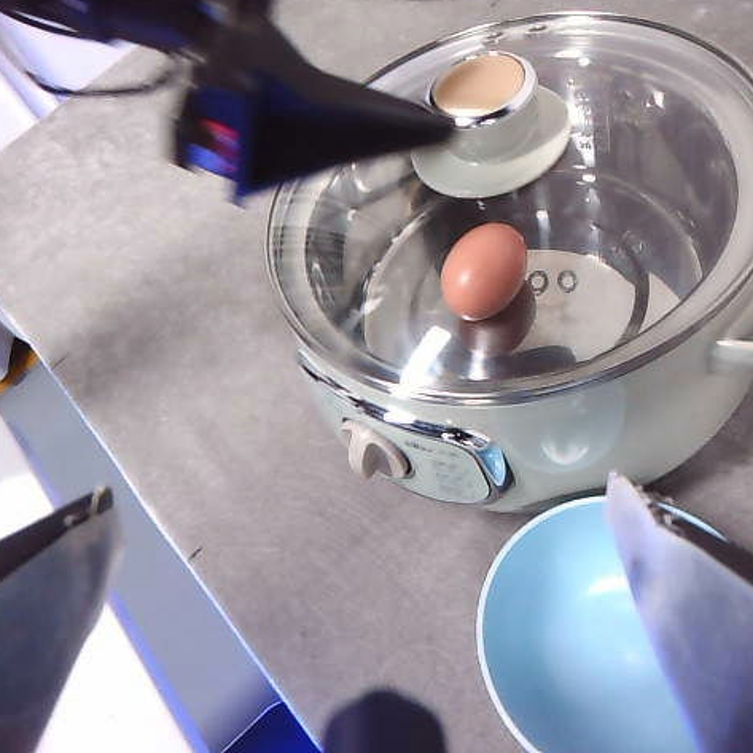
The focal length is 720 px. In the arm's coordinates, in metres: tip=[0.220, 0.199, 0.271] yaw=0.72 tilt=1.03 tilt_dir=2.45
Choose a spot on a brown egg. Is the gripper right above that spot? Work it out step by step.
Brown egg: pixel (486, 271)
Where the gripper would land: (504, 748)
Offset right in the picture ≈ 0.021 m (measured in the arm's xy plane; from this camera angle, the point appears left of the landing spot)
Offset up in the picture ≈ 0.208 m
Picture right, in the arm's axes = (cos(yaw), sin(yaw)) = (cos(0.72), sin(0.72)) = (0.752, 0.659)
Picture up, in the arm's axes = (-sin(yaw), cos(yaw)) = (-0.659, 0.752)
Move = offset right × picture right + offset up × picture up = 0.021 × (0.752, 0.659) + 0.208 × (-0.659, 0.752) = (-0.121, 0.170) m
Target = tip + move = (0.220, 0.199) + (-0.121, 0.170) = (0.099, 0.369) m
Distance to move = √((-0.121)² + 0.170²) = 0.209 m
Lined up (within 0.02 m)? 0.209 ≥ 0.02, so no
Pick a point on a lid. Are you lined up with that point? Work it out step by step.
Lid: pixel (647, 180)
Where the gripper would land: (504, 748)
Offset right in the picture ≈ 0.110 m
Offset up in the picture ≈ 0.252 m
Picture right, in the arm's axes = (cos(yaw), sin(yaw)) = (cos(0.72), sin(0.72)) = (0.752, 0.659)
Picture up, in the arm's axes = (-sin(yaw), cos(yaw)) = (-0.659, 0.752)
Move = offset right × picture right + offset up × picture up = 0.110 × (0.752, 0.659) + 0.252 × (-0.659, 0.752) = (-0.083, 0.262) m
Target = tip + move = (0.220, 0.199) + (-0.083, 0.262) = (0.137, 0.461) m
Distance to move = √((-0.083)² + 0.262²) = 0.275 m
Lined up (within 0.02 m)? 0.275 ≥ 0.02, so no
